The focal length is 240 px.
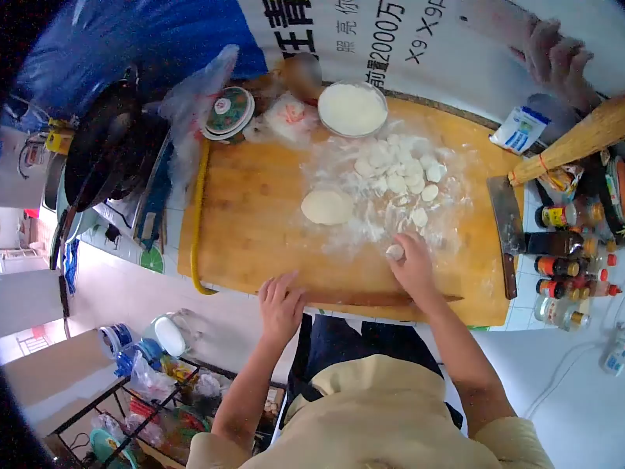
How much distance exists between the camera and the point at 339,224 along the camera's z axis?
49.4 centimetres

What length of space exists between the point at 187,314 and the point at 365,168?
1337mm

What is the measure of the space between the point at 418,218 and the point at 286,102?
377 mm

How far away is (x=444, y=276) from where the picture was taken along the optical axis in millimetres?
488

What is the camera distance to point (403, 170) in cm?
46.0

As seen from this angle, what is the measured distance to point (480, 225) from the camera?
18.45 inches

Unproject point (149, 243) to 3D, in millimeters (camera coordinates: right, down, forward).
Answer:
(-443, 19, 537)

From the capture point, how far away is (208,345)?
4.177 feet

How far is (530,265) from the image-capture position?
470 millimetres

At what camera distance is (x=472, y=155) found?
480mm

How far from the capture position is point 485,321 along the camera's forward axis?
0.471m

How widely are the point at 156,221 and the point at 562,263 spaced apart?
1.093m

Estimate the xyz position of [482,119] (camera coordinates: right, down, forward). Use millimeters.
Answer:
(422, -303, 447)

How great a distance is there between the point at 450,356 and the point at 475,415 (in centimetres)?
12.4

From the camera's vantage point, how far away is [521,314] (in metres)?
0.467

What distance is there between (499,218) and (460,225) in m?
0.121

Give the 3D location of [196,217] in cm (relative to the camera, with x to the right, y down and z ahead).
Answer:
(-29.0, -4.4, 54.6)

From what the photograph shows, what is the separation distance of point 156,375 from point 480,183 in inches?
64.83
